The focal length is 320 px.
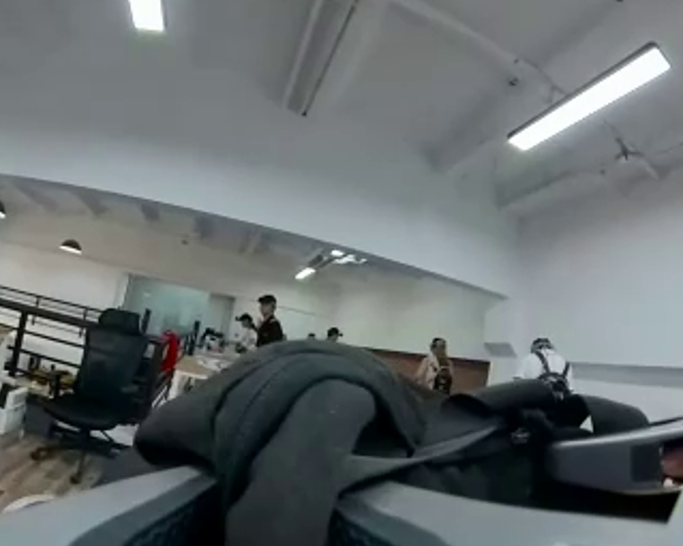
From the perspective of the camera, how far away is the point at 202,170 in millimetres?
2714

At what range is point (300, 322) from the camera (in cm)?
558.8

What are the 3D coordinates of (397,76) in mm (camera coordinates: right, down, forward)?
(569, -1780, 2816)

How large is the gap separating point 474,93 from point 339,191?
5.140 ft

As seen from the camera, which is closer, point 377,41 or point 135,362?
point 135,362

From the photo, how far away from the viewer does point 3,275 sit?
355.0cm

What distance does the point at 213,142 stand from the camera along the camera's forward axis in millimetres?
2801

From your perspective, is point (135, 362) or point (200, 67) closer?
point (135, 362)

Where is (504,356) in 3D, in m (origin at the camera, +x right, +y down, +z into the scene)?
(1.998, 0.959, 3.827)

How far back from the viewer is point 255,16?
2286 mm

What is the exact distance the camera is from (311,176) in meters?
3.133

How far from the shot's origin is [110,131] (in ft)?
7.935

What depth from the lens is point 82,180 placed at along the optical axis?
2.244 meters

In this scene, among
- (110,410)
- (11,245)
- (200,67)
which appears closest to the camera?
(110,410)

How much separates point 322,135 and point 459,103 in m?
1.369

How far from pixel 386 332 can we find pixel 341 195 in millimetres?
3549

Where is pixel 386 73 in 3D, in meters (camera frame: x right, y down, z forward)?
(0.473, -1.797, 2.804)

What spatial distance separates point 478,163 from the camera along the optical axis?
12.329ft

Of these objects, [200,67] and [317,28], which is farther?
[200,67]

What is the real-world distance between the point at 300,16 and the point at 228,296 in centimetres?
417.0

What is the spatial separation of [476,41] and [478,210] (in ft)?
6.602

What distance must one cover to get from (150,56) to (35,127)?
1.382m

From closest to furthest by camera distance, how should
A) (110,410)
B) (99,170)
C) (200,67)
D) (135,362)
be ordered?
(110,410)
(135,362)
(99,170)
(200,67)
